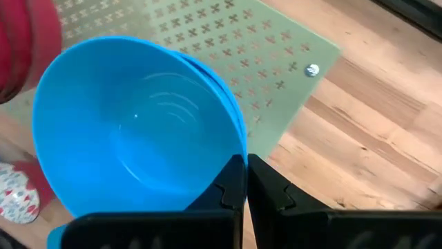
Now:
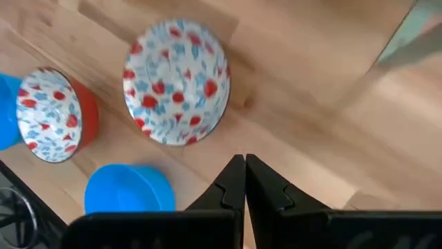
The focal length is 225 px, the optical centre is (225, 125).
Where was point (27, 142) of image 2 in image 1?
out of view
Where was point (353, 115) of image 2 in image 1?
hidden
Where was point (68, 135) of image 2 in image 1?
[27, 196]
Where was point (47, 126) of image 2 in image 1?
[9, 191]
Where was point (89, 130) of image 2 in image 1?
[45, 200]
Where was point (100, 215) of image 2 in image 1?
on the gripper
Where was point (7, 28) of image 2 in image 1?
out of view
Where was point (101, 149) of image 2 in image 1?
[56, 204]
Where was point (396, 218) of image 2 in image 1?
on the gripper
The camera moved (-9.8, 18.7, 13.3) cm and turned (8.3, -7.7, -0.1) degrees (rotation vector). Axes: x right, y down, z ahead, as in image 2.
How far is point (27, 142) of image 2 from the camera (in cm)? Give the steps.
In image 1: out of view, so can't triangulate
Estimated depth ≈ 29.8 cm
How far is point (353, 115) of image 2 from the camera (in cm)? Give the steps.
In image 1: hidden, so can't triangulate
Estimated depth ≈ 21.6 cm
